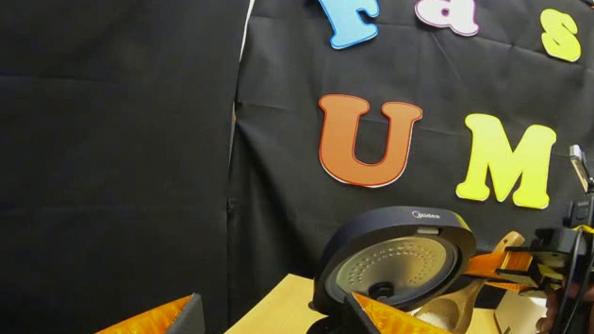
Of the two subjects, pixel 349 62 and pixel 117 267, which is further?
pixel 349 62

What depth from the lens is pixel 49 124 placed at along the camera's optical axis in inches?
18.60

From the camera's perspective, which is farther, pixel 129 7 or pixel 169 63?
pixel 169 63

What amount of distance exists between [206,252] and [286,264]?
266 millimetres

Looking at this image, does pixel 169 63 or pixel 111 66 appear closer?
pixel 111 66

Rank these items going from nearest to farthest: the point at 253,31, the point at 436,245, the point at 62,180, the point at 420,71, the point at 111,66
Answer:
the point at 436,245, the point at 62,180, the point at 111,66, the point at 420,71, the point at 253,31

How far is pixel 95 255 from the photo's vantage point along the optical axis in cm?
59.2

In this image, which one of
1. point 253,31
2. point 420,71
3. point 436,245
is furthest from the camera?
point 253,31

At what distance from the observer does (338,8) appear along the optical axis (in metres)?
0.893

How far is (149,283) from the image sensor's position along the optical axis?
728mm

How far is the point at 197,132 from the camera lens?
2.702ft

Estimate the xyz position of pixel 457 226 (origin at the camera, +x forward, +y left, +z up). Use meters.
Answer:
(0.311, -0.189, -0.079)

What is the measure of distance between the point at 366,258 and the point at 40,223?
662 millimetres

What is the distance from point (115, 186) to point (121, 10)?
498 millimetres

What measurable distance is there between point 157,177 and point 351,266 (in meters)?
0.582

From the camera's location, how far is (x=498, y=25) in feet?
2.419

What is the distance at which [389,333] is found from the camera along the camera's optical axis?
101mm

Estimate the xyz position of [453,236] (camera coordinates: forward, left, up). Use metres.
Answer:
(0.318, -0.190, -0.094)

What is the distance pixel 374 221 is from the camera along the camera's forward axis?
326 mm

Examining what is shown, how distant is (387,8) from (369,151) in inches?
21.99

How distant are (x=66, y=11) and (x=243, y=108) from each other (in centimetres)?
64.4

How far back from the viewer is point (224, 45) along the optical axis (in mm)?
854

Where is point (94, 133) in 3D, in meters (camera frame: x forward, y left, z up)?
(0.571, 0.461, 0.089)
